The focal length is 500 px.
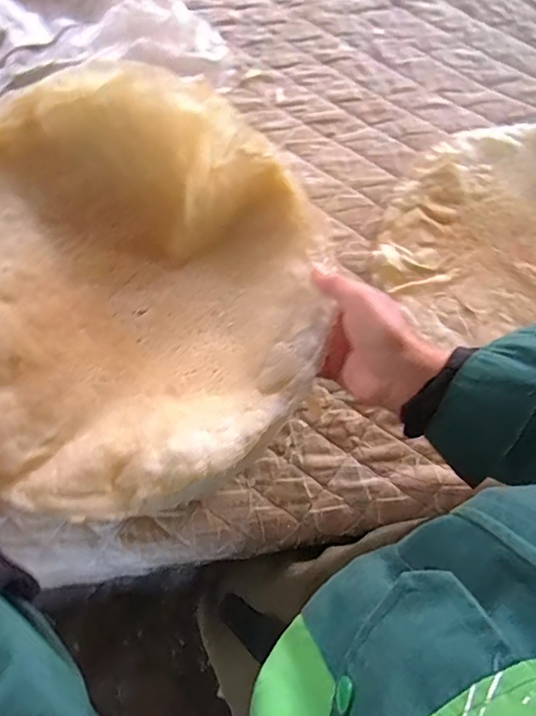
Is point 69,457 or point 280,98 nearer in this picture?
point 69,457

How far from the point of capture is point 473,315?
583 millimetres

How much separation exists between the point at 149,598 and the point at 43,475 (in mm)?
1066

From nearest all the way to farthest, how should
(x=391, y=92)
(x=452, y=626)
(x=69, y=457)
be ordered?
(x=452, y=626), (x=69, y=457), (x=391, y=92)

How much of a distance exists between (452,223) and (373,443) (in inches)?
10.98

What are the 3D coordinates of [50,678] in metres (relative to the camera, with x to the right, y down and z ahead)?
(-0.133, 0.196, 0.287)

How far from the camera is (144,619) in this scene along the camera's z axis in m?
1.236

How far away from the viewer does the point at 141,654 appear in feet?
3.914

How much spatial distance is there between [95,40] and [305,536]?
0.604 metres

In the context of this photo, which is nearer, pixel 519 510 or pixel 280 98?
pixel 519 510

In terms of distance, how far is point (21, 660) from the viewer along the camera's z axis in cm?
27.6

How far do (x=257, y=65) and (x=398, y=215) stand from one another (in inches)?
10.66

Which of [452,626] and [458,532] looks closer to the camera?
[452,626]

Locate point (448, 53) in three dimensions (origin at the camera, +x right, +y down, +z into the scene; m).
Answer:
(0.231, -0.393, 0.691)

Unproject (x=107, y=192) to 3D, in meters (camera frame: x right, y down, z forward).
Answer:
(-0.141, -0.143, 0.436)

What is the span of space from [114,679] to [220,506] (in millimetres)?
929

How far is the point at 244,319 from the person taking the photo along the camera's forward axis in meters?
0.426

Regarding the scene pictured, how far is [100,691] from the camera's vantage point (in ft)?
3.614

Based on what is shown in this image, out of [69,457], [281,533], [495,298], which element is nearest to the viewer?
[69,457]

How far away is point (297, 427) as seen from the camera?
0.538 m

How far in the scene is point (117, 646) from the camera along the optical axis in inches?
46.22

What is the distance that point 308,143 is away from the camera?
2.097ft

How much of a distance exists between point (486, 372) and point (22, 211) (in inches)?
15.41
